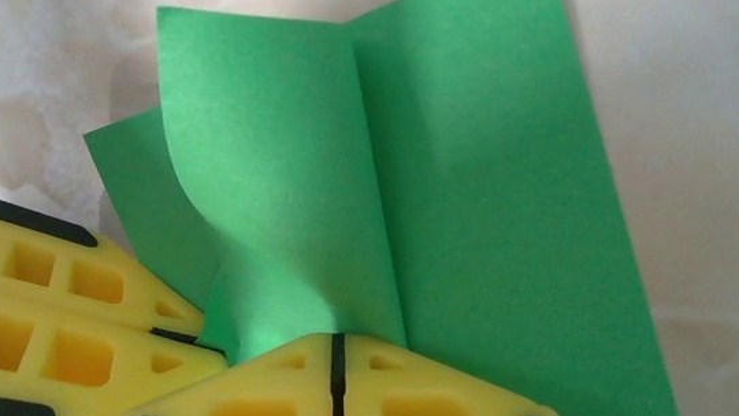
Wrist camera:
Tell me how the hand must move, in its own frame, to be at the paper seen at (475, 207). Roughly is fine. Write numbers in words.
Two centimetres to the right, three centimetres up, one centimetre back
